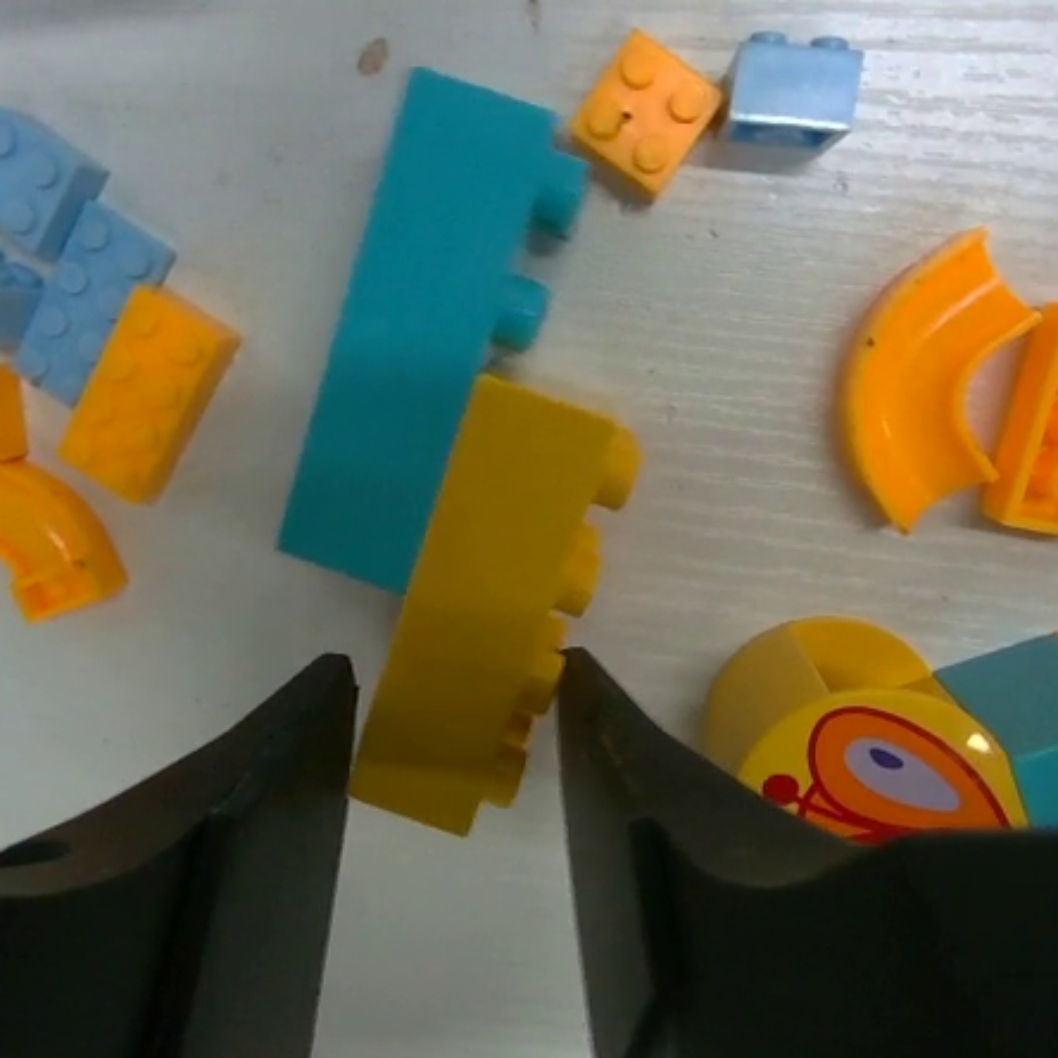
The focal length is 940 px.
> Which side edge of the image is the yellow brick seen at (167,353) not close to, left or right?
right
> Does the left half of the photo contain more or less of the yellow brick seen at (167,353) than the right half?
more
